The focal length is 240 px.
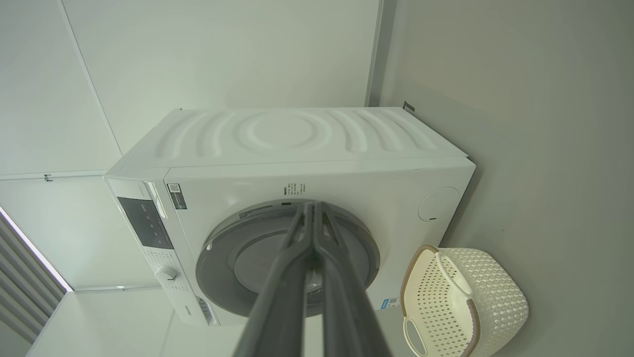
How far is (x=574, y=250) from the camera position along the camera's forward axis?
37.7 cm

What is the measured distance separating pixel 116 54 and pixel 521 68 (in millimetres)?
1258

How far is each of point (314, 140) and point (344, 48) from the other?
0.561 m

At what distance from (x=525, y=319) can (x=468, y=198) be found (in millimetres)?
277

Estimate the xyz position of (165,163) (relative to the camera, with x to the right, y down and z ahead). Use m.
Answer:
(-0.309, -0.027, 0.496)

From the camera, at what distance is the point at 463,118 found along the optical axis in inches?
24.68

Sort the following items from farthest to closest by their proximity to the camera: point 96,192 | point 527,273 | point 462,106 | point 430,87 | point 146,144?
point 96,192 > point 430,87 > point 462,106 > point 146,144 > point 527,273

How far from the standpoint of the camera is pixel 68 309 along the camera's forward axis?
1.452 m

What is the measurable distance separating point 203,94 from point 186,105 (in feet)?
0.294

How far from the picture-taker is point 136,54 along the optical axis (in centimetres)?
90.1

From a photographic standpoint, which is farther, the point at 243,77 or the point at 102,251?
the point at 102,251

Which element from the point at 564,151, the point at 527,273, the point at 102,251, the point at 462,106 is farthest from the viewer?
the point at 102,251

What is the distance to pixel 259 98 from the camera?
3.405 ft

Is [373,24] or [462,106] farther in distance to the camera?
[373,24]

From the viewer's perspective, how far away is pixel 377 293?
79.0 cm

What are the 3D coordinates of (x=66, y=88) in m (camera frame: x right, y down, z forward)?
(-0.994, -0.352, 0.924)

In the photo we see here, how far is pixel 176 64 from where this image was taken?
3.068 ft

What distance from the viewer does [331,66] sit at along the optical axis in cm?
100.8

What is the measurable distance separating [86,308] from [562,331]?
223.4 cm

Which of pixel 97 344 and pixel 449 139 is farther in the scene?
pixel 97 344

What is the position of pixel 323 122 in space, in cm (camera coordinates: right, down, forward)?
(2.1, -16.5, 73.7)

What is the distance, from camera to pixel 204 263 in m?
0.545

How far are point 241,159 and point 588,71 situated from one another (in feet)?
2.019
